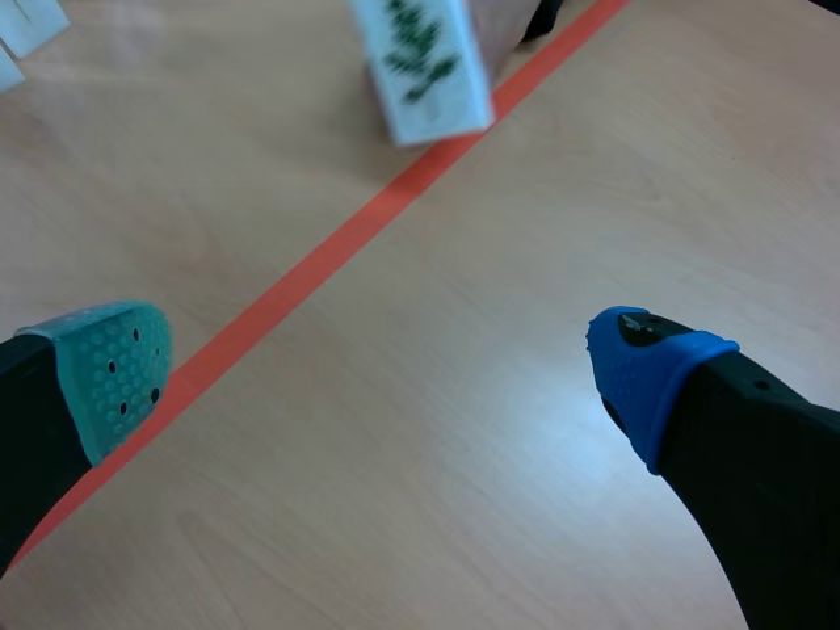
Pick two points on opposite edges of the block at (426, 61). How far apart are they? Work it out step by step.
Physical size ≈ 6.2 cm
Edges: (373, 77), (478, 46)
Size in the image = √((478 - 373)² + (77 - 46)²) = 109 px
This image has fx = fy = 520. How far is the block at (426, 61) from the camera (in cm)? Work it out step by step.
Distance from the camera = focal length · physical size / size in the image = 520 · 6.2 / 109 = 29.6 cm
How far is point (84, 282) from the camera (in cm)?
29.8
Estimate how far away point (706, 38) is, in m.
0.419
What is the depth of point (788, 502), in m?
0.067
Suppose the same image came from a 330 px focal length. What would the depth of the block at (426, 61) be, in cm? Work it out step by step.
Distance from the camera = focal length · physical size / size in the image = 330 · 6.2 / 109 = 18.8 cm
